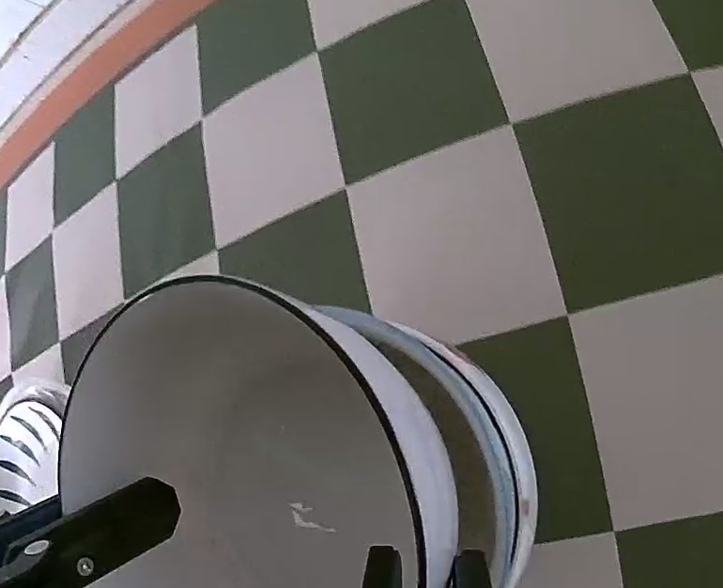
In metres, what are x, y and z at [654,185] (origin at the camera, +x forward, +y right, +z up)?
(0.189, 0.103, 0.043)

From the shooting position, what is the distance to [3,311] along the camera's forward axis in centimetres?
39.2

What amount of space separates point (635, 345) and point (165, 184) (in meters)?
0.249

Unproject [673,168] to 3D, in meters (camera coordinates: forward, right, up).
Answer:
(0.187, 0.110, 0.050)

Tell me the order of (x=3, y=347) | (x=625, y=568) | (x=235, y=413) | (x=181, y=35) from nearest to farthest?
(x=235, y=413), (x=625, y=568), (x=181, y=35), (x=3, y=347)

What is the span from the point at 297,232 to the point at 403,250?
53 mm

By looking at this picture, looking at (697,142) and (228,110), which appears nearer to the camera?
(697,142)

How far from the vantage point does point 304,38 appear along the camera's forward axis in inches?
10.87

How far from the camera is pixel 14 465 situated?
0.310 m

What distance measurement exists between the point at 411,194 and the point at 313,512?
136 mm

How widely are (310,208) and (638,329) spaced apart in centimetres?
14.7

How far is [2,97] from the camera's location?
41.5 cm

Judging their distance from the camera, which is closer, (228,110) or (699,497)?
(699,497)

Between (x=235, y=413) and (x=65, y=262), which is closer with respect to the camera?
(x=235, y=413)

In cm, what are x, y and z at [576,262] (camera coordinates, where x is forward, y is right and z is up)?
(20.0, 7.6, 1.3)

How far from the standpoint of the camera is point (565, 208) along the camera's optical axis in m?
0.204

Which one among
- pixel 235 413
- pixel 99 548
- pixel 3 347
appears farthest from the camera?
pixel 3 347

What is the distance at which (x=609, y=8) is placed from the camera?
0.673 ft

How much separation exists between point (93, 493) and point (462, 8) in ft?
0.767

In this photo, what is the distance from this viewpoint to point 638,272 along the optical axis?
18.8 centimetres

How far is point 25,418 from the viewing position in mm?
291

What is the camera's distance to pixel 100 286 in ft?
1.071

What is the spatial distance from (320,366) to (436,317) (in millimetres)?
85
